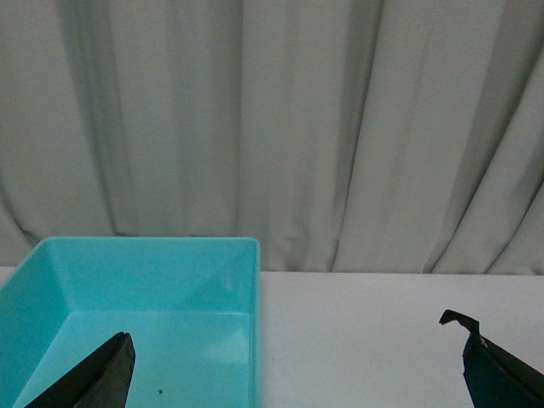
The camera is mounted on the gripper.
What's the z-distance of the light blue bin near (256, 295) from the camera?
[A] 179 mm [B] 84 mm [C] 381 mm
Answer: [C]
Need the left-right offset of the light blue bin near (256, 295) wrt the fingertips. [mm]
Answer: Left: 6 mm.
